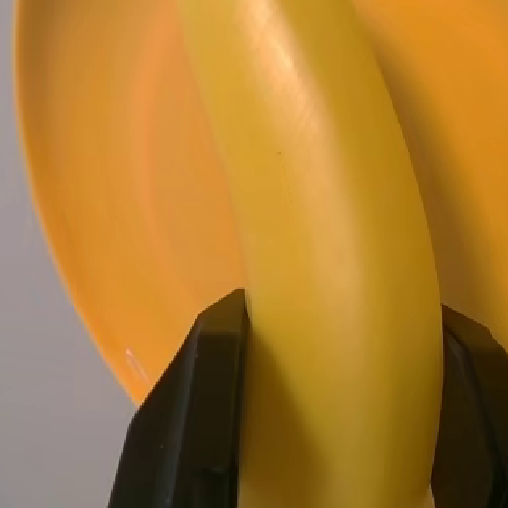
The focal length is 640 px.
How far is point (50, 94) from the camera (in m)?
0.179
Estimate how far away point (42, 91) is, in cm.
17.9
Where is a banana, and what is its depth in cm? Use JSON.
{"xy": [313, 233], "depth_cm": 9.1}
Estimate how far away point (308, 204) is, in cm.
9.1
